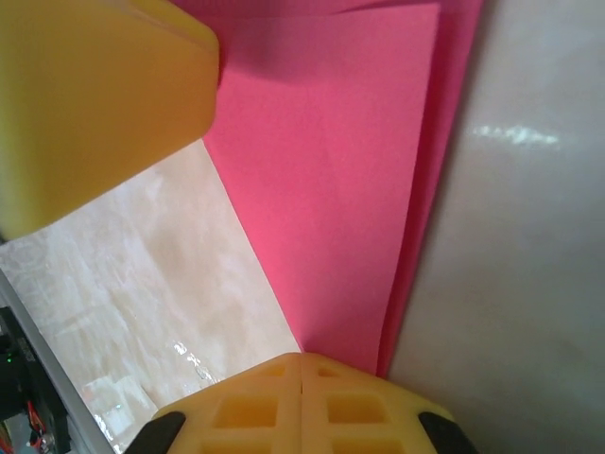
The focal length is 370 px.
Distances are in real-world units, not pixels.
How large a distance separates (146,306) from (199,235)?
59 mm

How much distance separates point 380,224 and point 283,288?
34 mm

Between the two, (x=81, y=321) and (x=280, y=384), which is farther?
(x=81, y=321)

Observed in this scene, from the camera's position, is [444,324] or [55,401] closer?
[444,324]

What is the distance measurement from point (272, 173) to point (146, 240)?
0.079m

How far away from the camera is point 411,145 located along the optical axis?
0.064 m

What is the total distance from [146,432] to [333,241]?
0.159ft

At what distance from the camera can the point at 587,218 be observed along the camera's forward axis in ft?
0.165

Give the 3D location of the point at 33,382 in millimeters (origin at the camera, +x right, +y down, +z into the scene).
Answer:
(-246, 138, 335)

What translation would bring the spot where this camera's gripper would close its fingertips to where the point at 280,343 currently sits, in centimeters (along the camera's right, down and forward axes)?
(-0.7, -0.5, 0.7)

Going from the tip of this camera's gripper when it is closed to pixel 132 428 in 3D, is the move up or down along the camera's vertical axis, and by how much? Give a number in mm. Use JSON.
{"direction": "down", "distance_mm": 71}

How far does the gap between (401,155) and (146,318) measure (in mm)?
134

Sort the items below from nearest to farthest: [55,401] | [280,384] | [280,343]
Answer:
1. [280,384]
2. [280,343]
3. [55,401]

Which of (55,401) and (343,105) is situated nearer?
(343,105)

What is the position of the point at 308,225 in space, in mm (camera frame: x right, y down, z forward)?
(1, -1, 84)

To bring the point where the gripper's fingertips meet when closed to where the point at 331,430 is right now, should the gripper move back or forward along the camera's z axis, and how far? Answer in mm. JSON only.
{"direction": "back", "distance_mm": 35}

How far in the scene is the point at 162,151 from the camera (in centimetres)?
6.7

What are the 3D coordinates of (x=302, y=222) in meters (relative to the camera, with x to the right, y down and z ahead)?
(0.000, -0.002, 0.085)

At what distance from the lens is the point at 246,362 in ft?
0.369

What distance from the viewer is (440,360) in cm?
6.9

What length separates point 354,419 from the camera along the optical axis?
0.072 metres

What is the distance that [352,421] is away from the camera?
0.236 ft

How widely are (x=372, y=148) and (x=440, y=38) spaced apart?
2.0cm

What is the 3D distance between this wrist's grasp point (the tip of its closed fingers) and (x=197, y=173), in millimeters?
64

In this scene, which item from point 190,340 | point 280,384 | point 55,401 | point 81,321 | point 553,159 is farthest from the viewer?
point 55,401

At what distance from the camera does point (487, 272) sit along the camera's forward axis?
6.1 centimetres

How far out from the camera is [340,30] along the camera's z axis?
0.067 m
